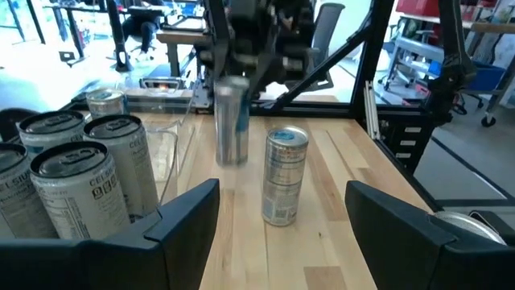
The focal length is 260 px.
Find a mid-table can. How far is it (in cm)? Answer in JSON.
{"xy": [286, 177], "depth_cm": 33.2}
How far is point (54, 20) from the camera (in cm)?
363.0
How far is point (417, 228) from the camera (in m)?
0.07
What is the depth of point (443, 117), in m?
0.73
